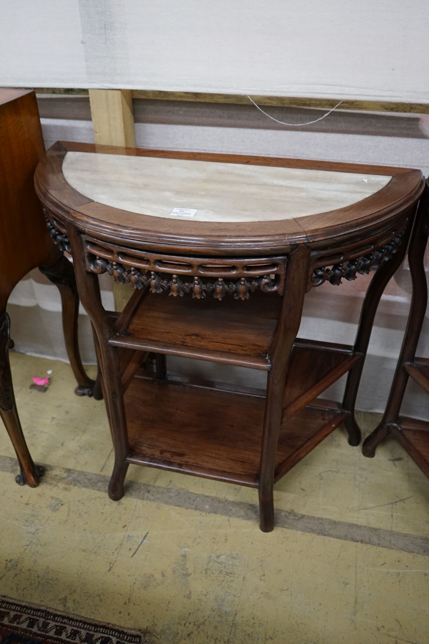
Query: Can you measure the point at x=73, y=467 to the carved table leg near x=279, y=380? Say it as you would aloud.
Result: seventy-nine centimetres
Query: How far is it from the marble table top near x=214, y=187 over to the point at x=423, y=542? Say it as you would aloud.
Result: one hundred seven centimetres
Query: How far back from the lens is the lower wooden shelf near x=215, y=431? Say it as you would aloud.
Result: two hundred three centimetres
